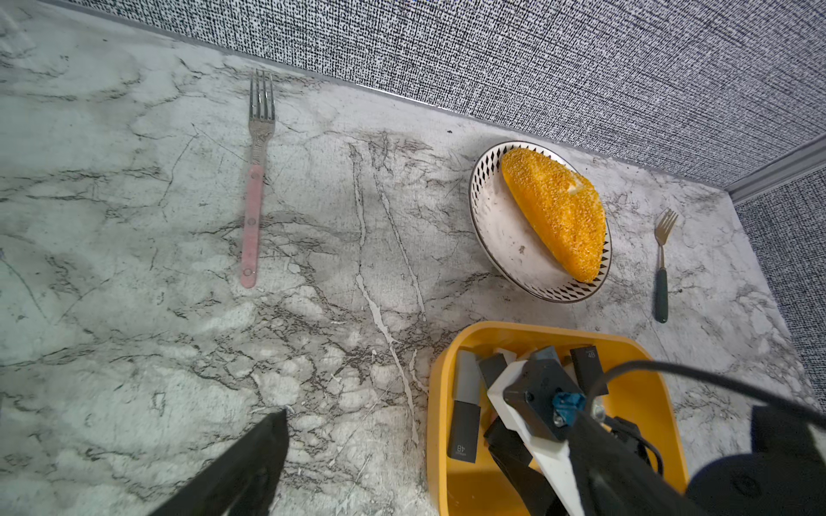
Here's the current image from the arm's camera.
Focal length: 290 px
**fingers -> the pink-handled fork seen at (262, 102): lateral, vertical, depth?
Options: 17 cm to the right; 9 cm down; 29 cm forward | 17 cm to the right; 9 cm up; 29 cm forward | 17 cm to the left; 9 cm up; 29 cm forward | 17 cm to the left; 9 cm down; 29 cm forward**
17 cm to the left; 9 cm up; 29 cm forward

**Distance the end effector must still advance to draw level with the patterned plate seen at (517, 251)?
Options: 18 cm | 26 cm**
26 cm

**What direction, left or right, puts the gripper in line with the patterned plate seen at (517, 251)?
Options: right | left**
right

